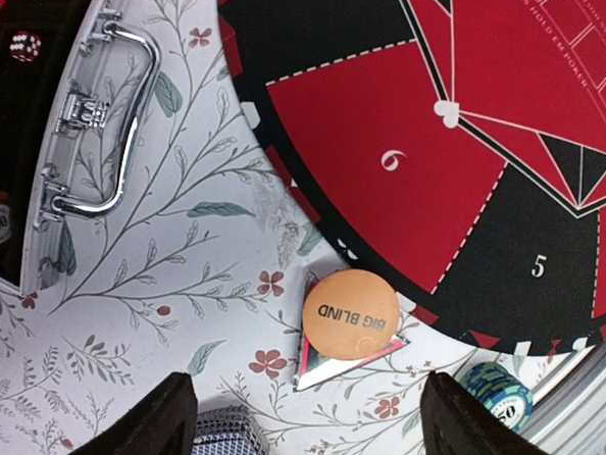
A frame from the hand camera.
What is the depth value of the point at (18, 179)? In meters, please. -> 0.133 meters
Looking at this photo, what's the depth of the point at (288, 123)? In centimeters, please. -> 16.9 centimeters
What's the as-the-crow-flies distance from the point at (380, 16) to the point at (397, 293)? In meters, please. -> 0.152 meters
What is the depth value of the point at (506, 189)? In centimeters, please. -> 17.5 centimeters
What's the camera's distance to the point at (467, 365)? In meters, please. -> 0.185 meters
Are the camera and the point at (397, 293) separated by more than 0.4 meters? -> No
